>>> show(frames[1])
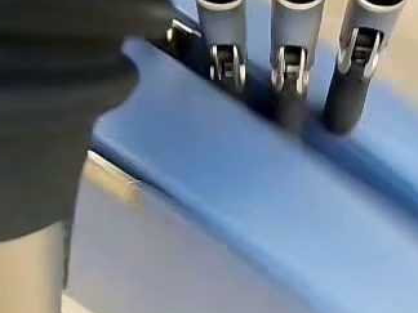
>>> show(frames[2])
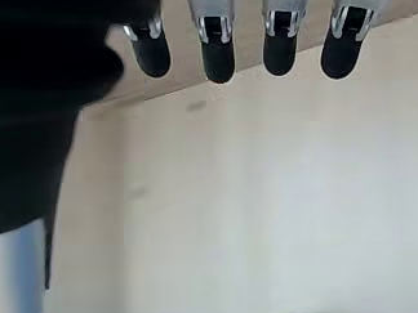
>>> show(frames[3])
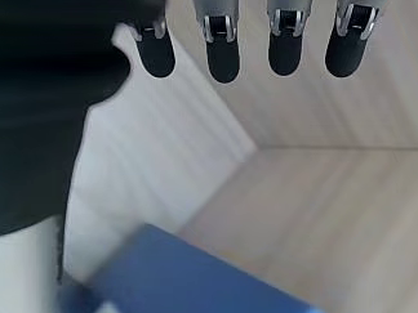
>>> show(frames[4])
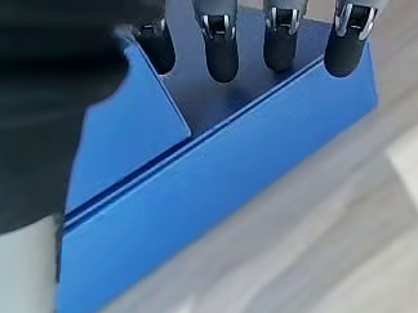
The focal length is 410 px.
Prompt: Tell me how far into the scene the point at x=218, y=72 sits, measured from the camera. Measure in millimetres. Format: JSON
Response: {"estimate_mm": 173}

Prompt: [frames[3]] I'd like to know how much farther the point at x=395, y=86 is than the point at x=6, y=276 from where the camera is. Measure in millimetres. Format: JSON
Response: {"estimate_mm": 217}

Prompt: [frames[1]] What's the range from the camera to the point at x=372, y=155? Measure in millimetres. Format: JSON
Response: {"estimate_mm": 142}

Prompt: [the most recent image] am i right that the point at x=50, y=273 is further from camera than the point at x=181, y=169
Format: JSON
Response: {"estimate": false}

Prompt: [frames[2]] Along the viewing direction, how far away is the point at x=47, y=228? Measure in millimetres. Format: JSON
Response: {"estimate_mm": 91}

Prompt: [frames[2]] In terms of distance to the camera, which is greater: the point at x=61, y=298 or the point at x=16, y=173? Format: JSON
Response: {"estimate": "point at x=61, y=298"}

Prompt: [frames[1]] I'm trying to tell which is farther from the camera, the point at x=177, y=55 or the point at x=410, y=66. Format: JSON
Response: {"estimate": "point at x=410, y=66"}

